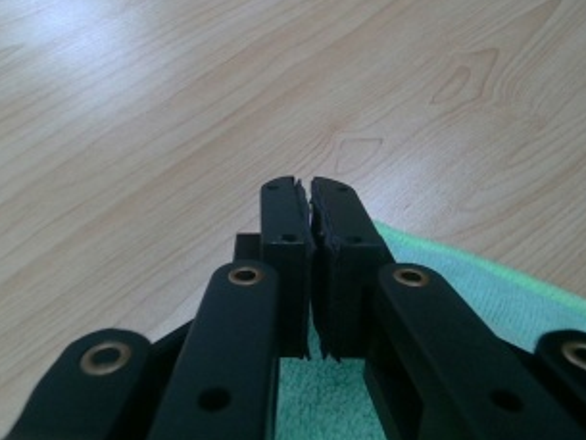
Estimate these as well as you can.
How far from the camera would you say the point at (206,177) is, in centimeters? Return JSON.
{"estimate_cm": 18.9}
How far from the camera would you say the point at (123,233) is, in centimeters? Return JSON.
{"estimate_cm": 17.4}
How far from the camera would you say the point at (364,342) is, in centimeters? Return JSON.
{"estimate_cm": 8.6}
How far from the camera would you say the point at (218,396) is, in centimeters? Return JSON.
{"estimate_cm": 5.3}
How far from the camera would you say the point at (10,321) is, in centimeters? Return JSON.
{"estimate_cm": 15.4}
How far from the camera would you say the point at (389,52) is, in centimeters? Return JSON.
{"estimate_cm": 23.3}
